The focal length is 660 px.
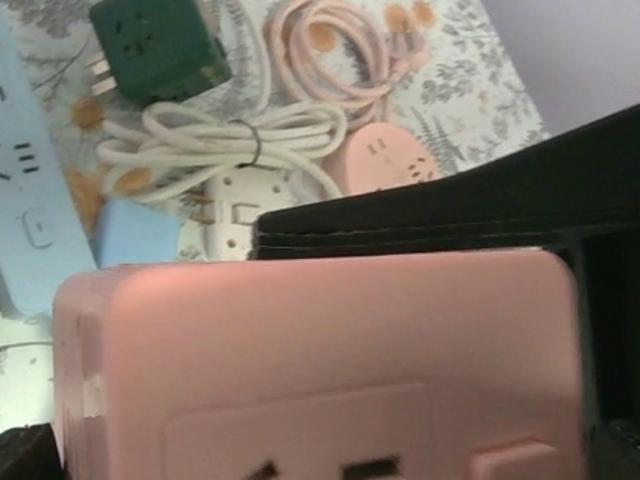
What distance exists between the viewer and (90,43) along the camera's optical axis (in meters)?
0.39

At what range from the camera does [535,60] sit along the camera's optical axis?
720 millimetres

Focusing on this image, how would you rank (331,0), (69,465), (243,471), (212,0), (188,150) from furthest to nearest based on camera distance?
(331,0) > (212,0) > (188,150) > (69,465) > (243,471)

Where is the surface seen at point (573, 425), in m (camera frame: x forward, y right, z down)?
(0.084, 0.032, 0.023)

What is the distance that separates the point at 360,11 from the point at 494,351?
0.49 metres

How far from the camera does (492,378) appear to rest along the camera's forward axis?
82 millimetres

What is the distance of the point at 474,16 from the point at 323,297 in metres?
0.66

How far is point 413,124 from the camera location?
55.9cm

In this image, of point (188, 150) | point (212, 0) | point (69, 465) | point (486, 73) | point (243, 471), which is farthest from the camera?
point (486, 73)

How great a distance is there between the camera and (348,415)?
0.07 metres

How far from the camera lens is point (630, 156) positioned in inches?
4.16

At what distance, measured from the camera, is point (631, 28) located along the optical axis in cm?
64.9

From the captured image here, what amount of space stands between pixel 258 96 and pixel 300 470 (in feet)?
1.35

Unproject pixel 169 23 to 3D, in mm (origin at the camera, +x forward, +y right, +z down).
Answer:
(346, -80, -115)

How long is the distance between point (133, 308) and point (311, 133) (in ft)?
1.26

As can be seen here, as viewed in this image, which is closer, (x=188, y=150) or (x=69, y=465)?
(x=69, y=465)

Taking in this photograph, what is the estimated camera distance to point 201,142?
1.191ft

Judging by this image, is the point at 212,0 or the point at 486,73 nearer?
the point at 212,0

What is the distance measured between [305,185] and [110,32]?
16.2 centimetres

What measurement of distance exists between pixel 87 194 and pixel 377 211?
28.6cm

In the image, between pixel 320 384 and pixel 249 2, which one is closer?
pixel 320 384

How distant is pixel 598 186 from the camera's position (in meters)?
0.11

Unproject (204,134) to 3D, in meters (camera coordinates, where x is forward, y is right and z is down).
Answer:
(0.370, -0.065, -0.059)
